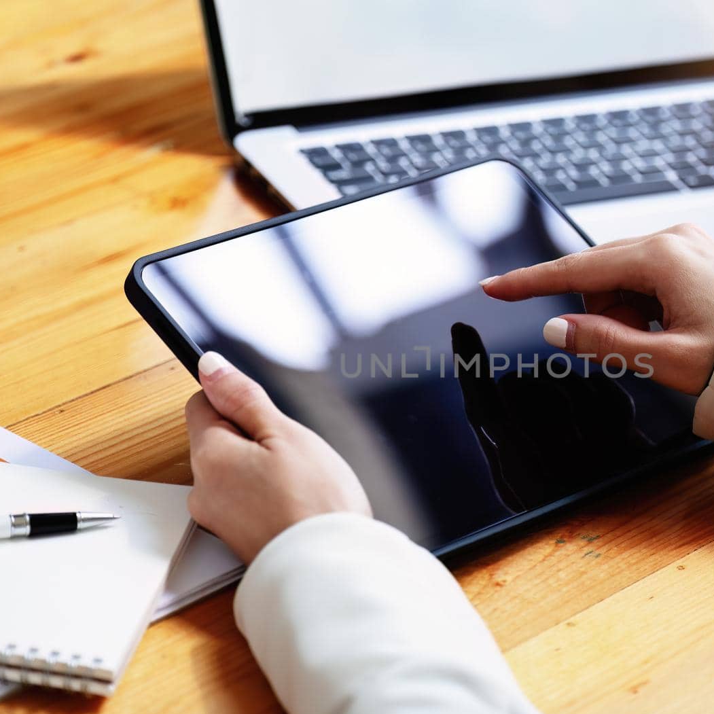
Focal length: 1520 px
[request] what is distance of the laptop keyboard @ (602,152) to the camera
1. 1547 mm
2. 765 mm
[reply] 2. 765 mm
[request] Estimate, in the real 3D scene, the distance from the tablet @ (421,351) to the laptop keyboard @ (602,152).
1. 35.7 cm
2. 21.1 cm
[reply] 2. 21.1 cm
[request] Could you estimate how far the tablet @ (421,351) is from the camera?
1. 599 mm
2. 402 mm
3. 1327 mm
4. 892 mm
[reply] 1. 599 mm
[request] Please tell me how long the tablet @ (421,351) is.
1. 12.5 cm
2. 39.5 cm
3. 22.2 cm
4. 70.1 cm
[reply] 3. 22.2 cm
